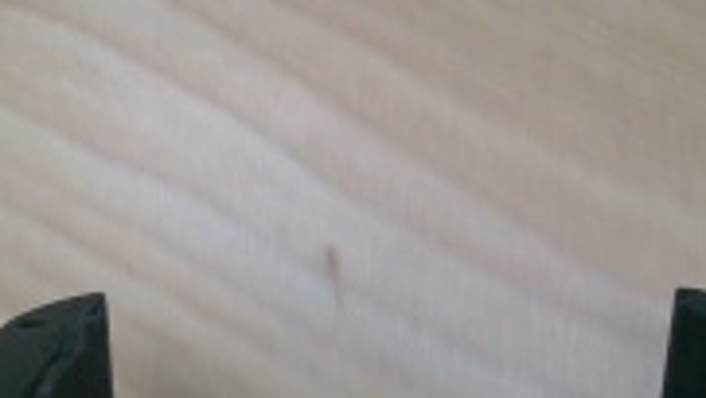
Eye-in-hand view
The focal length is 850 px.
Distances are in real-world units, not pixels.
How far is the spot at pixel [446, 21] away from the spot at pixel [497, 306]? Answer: 55 mm
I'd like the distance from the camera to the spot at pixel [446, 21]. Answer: 151 mm
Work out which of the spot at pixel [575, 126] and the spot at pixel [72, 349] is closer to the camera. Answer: the spot at pixel [72, 349]
